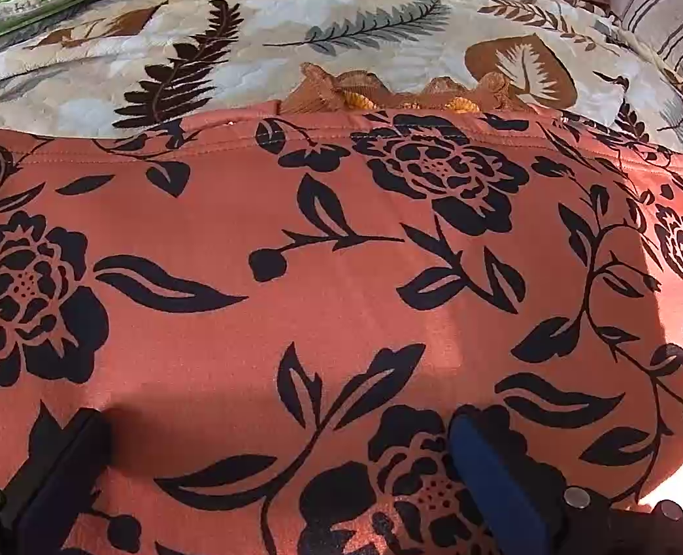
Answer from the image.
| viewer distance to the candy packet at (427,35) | not found |
| orange floral garment in view | true |
